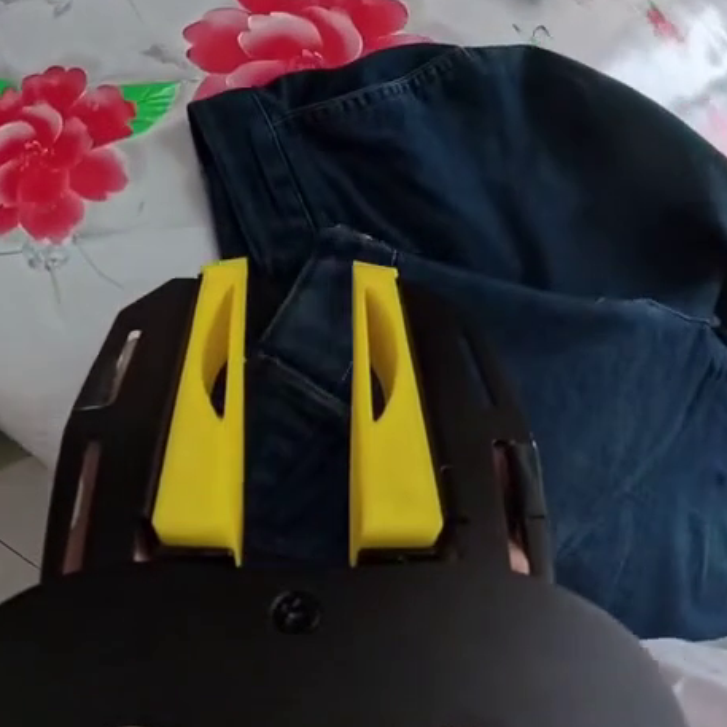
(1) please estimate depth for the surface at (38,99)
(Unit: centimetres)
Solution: 23.1 centimetres
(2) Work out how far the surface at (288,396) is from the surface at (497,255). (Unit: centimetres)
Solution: 18.6 centimetres
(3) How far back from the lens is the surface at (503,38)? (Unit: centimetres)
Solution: 34.4 centimetres
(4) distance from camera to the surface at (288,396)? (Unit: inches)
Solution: 8.5 inches
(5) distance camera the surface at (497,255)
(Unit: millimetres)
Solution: 309 millimetres
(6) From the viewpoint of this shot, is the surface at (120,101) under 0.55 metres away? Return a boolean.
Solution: True
